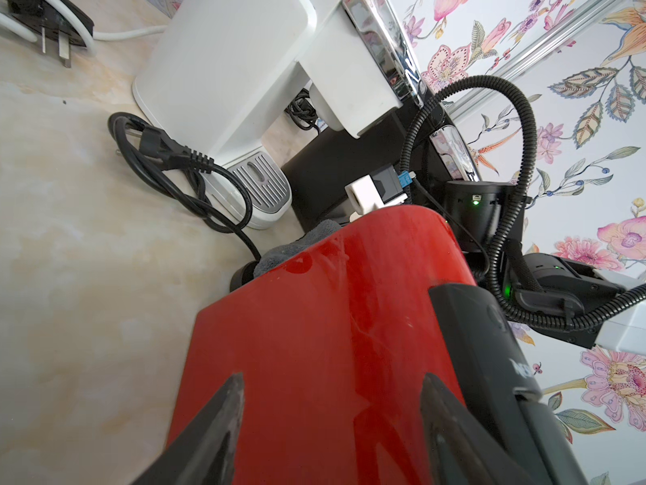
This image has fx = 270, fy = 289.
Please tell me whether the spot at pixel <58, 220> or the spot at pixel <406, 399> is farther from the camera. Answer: The spot at pixel <58, 220>.
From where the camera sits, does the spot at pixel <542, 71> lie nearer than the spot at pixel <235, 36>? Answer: No.
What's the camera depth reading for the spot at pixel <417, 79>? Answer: 22.4 centimeters.
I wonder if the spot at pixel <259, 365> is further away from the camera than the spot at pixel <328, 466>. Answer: Yes.
